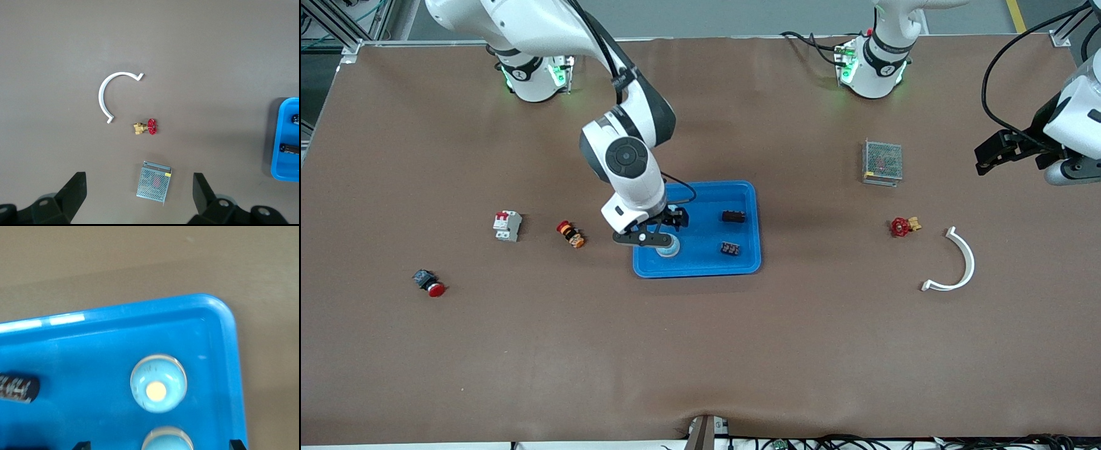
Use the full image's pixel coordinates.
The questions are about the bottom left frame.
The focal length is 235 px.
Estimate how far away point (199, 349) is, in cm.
27.2
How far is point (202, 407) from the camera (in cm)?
28.2
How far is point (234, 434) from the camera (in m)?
0.26
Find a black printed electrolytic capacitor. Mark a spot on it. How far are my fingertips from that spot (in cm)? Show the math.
Where the fingertips would meet: at (160, 444), depth ≈ 16.4 cm
Black printed electrolytic capacitor: at (11, 388), depth ≈ 25.3 cm
Forward = object depth - fingertip depth = 25.3 - 16.4 = 8.9 cm
Right of the fingertips ≈ -16.9 cm
Down from the fingertips ≈ -2.9 cm
Straight-line distance = √(forward² + right² + down²) = √(8.9² + (-16.9)² + (-2.9)²) = 19.3 cm
